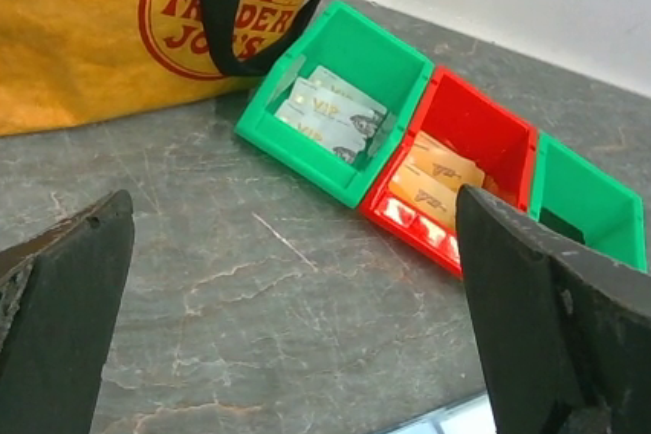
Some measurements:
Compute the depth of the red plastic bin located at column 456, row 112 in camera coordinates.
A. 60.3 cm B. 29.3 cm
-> A.
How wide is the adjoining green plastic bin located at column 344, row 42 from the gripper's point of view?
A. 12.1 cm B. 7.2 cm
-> A.
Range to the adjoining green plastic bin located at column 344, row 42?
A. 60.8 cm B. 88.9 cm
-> A.
